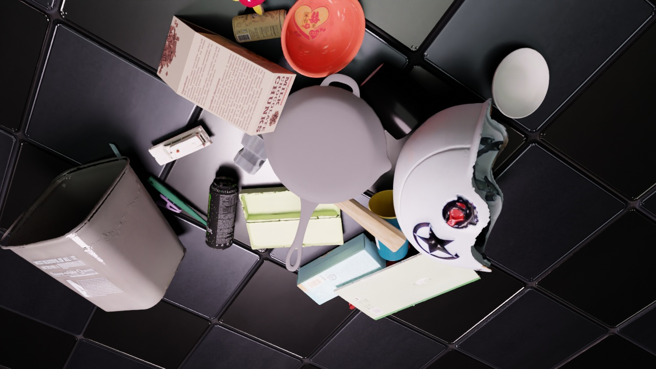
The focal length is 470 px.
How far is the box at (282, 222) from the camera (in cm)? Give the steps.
Edges: (244, 218), (340, 213)
Real size ≈ 18.4 cm
Size in pixels = √((340 - 244)² + (218 - 213)²) = 96 px
Depth = focal length × real size / size in pixels = 470 × 18.4 / 96 = 90.1 cm
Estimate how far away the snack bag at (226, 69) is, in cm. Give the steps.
Edges: (163, 48), (282, 110)
Real size ≈ 20.0 cm
Size in pixels = √((282 - 163)² + (110 - 48)²) = 134 px
Depth = focal length × real size / size in pixels = 470 × 20.0 / 134 = 70.1 cm
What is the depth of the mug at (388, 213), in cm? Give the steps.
Edges: (376, 193), (397, 260)
Real size ≈ 13.2 cm
Size in pixels = √((397 - 376)² + (260 - 193)²) = 70 px
Depth = focal length × real size / size in pixels = 470 × 13.2 / 70 = 88.6 cm
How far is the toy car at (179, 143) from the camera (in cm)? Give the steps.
Edges: (154, 158), (207, 134)
Real size ≈ 10.2 cm
Size in pixels = √((207 - 154)² + (158 - 134)²) = 58 px
Depth = focal length × real size / size in pixels = 470 × 10.2 / 58 = 82.7 cm
